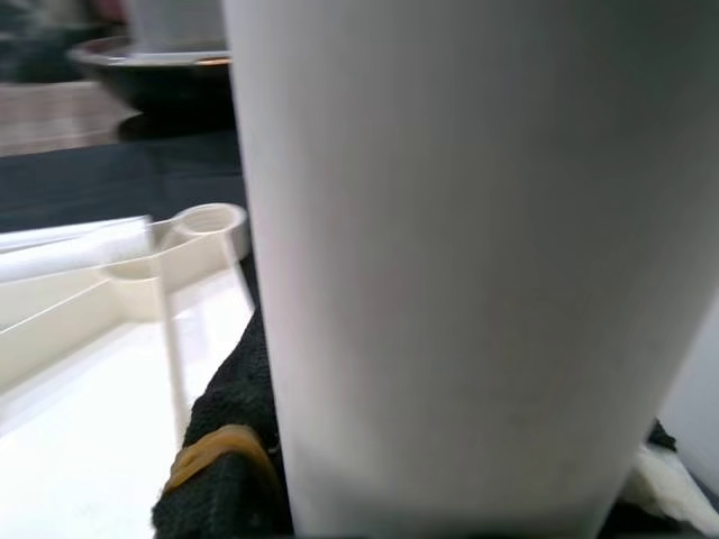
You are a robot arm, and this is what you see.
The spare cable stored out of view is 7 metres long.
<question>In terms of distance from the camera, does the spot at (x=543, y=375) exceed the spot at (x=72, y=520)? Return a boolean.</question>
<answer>false</answer>
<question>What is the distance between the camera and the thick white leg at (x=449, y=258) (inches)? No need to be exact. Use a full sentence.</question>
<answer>The z-distance from the camera to the thick white leg at (x=449, y=258) is 2 in.</answer>
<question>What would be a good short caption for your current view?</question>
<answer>Pale tapered object close up beside a cream tray</answer>
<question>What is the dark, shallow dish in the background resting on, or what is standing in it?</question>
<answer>A pale, whitish object stands in it</answer>
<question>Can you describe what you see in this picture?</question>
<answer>A large, smooth pale grey-white object fills most of the view, with a cream-coloured tray with dividers at the left, a dark dish behind it, and black textured material with a tan band near the bottom.</answer>
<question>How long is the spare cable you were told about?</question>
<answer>The spare cable is 7 metres long.</answer>
